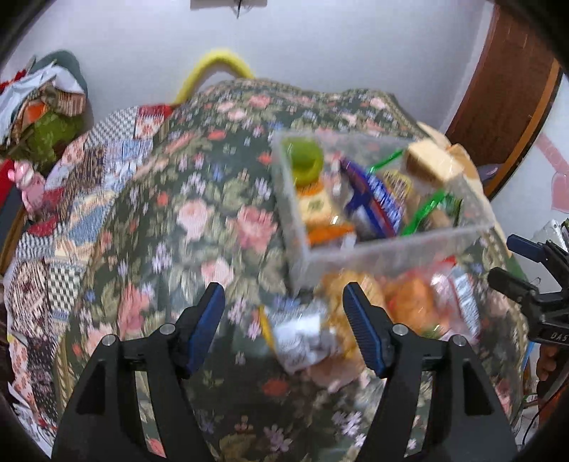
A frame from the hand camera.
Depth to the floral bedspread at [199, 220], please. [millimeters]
224 millimeters.
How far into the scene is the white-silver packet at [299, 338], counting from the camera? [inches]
5.9 inches.
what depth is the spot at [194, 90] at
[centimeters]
102.0 centimeters.
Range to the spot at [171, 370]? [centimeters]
5.1 centimeters.
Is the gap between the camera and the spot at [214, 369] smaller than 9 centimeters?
No.
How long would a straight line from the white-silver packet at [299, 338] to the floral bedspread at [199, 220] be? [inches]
6.2 inches.
